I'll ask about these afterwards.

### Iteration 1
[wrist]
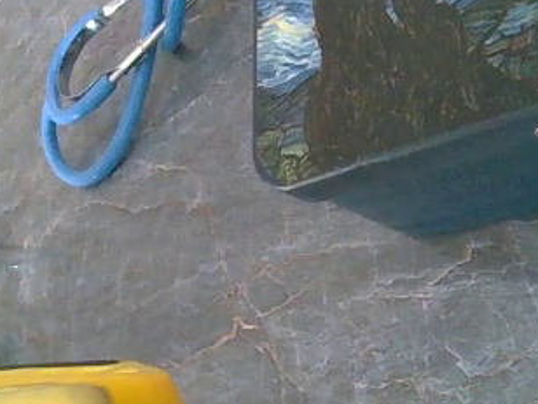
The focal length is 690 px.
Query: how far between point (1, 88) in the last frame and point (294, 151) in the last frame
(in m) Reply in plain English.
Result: Around 0.380 metres.
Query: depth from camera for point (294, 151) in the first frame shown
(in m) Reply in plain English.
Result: 0.183 metres, roughly.

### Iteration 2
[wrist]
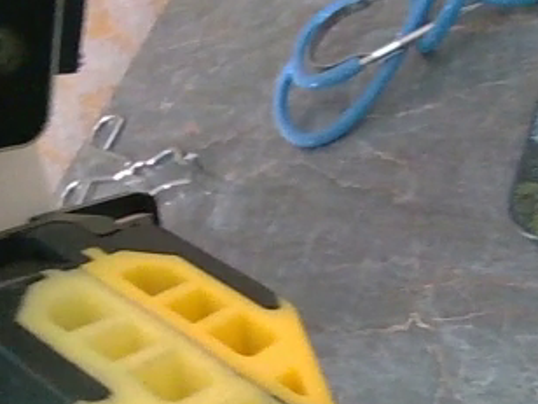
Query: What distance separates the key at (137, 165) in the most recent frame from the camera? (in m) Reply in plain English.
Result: 0.555 metres from the camera.
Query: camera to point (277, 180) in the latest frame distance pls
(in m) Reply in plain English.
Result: Depth: 0.426 metres.
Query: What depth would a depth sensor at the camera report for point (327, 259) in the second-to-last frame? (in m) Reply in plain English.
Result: Around 0.260 metres.
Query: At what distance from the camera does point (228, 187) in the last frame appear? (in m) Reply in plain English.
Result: About 0.460 metres.
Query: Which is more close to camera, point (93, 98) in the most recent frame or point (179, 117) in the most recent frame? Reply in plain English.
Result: Point (179, 117) in the most recent frame sits closer.
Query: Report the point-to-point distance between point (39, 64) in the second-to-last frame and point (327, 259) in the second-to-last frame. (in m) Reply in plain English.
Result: Straight line: 0.295 metres.
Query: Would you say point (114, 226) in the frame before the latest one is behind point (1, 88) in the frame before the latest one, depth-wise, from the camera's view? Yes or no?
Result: No.
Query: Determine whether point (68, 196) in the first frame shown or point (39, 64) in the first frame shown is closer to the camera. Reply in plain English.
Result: It looks like point (68, 196) in the first frame shown is nearer.
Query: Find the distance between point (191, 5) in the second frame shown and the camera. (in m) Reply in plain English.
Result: I'd say 0.624 metres.
